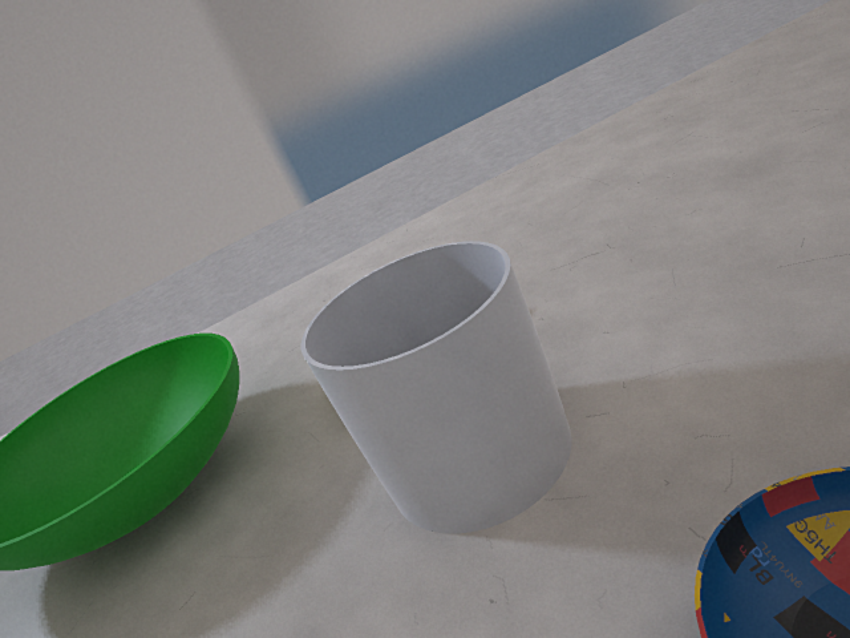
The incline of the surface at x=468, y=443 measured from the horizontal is 89°.
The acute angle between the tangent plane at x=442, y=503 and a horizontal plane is 88°.
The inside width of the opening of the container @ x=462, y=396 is 0.09 m.
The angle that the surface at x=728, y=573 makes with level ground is 54°.
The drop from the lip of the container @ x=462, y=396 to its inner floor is 0.09 m.
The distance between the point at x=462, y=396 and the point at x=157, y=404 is 0.31 m.
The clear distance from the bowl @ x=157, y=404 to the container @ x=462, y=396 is 0.09 m.
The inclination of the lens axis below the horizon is 26°.
